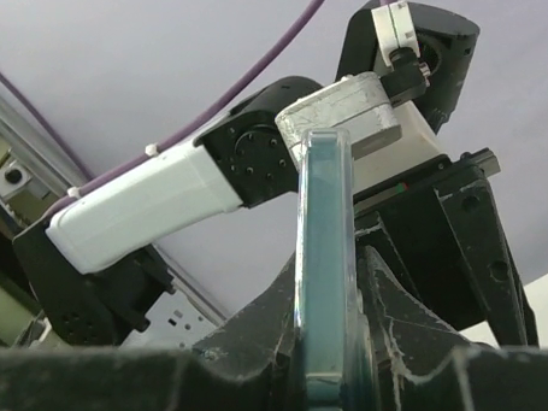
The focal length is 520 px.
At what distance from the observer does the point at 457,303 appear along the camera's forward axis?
0.25m

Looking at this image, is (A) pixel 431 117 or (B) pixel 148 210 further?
(B) pixel 148 210

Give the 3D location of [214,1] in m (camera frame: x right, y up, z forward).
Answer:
(-0.072, 0.256, 0.665)

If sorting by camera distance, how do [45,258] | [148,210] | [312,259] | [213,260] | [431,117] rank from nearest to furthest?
[312,259]
[431,117]
[148,210]
[45,258]
[213,260]

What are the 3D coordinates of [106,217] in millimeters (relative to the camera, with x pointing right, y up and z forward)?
(-122, -9, 405)

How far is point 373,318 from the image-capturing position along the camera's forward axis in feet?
0.30

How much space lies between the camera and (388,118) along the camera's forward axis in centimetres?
19.0

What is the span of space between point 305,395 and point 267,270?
2.504 ft

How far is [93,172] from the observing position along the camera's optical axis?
0.85 m

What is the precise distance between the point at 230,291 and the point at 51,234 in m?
0.48

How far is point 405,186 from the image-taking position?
0.23 metres

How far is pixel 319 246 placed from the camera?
96 mm

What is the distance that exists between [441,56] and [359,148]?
0.09 m

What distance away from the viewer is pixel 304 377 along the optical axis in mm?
85

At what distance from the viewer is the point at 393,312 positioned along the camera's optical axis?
92mm

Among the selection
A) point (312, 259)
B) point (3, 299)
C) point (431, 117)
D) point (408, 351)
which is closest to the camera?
point (408, 351)

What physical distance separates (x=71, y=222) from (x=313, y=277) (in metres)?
0.36

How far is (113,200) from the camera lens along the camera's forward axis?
1.294ft

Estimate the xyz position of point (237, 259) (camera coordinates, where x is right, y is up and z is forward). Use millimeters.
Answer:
(-54, -86, 844)

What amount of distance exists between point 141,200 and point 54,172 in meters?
0.51

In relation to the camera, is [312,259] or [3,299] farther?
[3,299]

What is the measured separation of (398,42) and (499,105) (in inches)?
19.01

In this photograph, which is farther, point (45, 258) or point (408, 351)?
point (45, 258)
